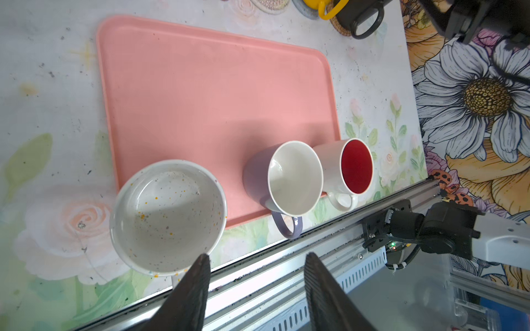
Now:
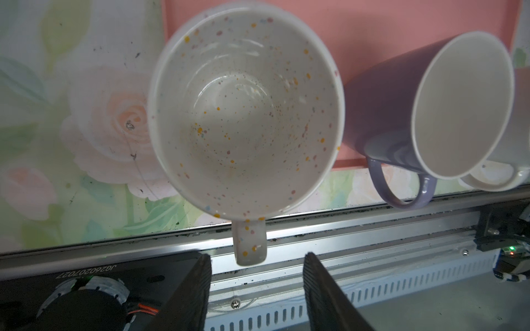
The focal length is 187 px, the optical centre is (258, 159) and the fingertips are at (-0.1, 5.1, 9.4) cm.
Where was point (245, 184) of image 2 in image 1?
[180, 250]
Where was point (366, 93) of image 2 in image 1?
[254, 172]
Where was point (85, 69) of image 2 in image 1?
[43, 190]
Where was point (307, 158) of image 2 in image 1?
[214, 224]
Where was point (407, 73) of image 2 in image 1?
[265, 164]
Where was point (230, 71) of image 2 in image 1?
[163, 172]
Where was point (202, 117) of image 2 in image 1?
[143, 206]
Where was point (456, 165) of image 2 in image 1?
[307, 206]
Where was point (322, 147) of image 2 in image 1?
[219, 217]
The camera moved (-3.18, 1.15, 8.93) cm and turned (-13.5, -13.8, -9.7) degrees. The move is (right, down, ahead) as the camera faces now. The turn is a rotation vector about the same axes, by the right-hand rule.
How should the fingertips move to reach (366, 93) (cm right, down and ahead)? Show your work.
Match in image 1: (254, 172)
Lens distortion: small
Without the rotation = (254, 172) rotated by (13.5, 13.8, 9.7) degrees = (302, 130)
Disparity in x = 302 - 366 = -64 px
Pixels from centre = 302 - 258 = 44 px
Depth = (focal length * move right - pixels from centre * move ahead) / disparity = (187 * (-3.18) - 44 * 8.93) / (-64) = (-594.66 - 392.92) / (-64) = -987.58 / (-64) = 15.4 cm
Right of the camera ≈ 9.0 cm
Down from the camera ≈ -5.1 cm
From the fingertips = (right, down, depth) - fingertips = (9.0, -5.1, 15.4) - (-0.1, 5.1, 9.4) = (9.1, -10.2, 6.0) cm
Between the fingers? no
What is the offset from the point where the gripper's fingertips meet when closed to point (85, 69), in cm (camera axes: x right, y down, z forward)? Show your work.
Match in image 1: (43, 190)
Lens distortion: small, but non-square pixels can throw off triangulation
Depth ≈ 14.3 cm
Right of the camera ≈ -13.3 cm
Down from the camera ≈ -6.5 cm
From the fingertips = (right, down, depth) - fingertips = (-13.3, -6.5, 14.3) - (-0.1, 5.1, 9.4) = (-13.2, -11.6, 4.9) cm
Between the fingers? no
